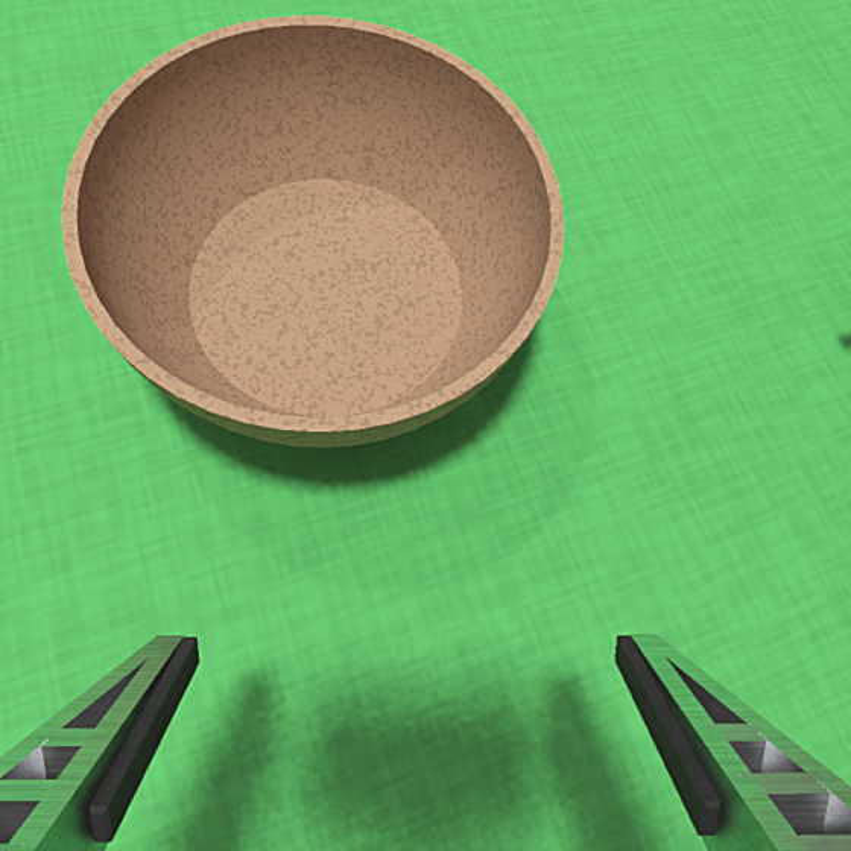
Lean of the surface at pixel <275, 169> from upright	38°
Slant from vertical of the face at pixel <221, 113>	19°
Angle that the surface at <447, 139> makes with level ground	70°
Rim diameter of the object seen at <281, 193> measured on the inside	11.7 centimetres
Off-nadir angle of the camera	21°
